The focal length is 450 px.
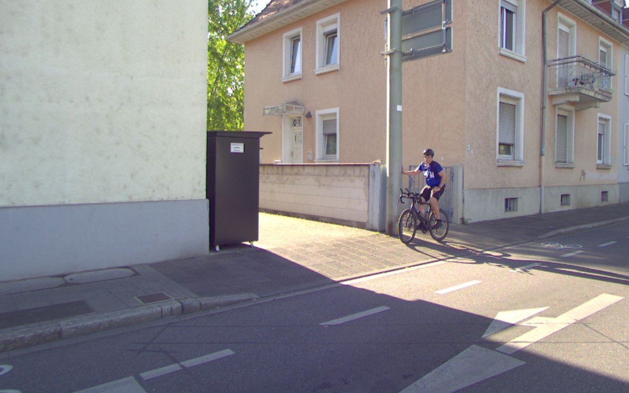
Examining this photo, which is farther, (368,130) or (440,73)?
(368,130)

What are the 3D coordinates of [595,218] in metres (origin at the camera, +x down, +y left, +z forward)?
(0.64, -8.47, 13.43)

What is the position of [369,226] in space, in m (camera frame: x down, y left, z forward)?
(0.64, -1.26, 10.15)

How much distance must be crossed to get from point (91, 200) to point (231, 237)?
7.46 ft

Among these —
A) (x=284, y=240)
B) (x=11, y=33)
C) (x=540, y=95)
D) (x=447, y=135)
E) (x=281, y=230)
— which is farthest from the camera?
(x=540, y=95)

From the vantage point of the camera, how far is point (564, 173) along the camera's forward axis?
16.2 meters

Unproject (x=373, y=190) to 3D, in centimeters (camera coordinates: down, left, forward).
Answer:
(-13, -132, 1003)

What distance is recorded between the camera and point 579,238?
10.2 metres

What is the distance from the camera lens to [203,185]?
7.20 metres

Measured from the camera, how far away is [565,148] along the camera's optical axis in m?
16.7

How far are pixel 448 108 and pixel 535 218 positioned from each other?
4.05 m

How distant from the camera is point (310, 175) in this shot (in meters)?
11.8

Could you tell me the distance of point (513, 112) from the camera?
1405 cm

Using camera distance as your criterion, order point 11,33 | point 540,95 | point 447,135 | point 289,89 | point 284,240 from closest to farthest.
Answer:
point 11,33, point 284,240, point 447,135, point 540,95, point 289,89

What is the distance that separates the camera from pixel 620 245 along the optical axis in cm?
934

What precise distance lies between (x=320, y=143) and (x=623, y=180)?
1451cm

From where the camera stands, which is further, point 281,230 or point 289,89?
point 289,89

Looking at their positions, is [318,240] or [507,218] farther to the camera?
[507,218]

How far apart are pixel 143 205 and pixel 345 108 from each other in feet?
33.3

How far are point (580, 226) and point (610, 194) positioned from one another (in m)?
9.48

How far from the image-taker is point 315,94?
661 inches

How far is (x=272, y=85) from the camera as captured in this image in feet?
62.2

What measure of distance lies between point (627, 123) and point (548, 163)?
28.2 ft
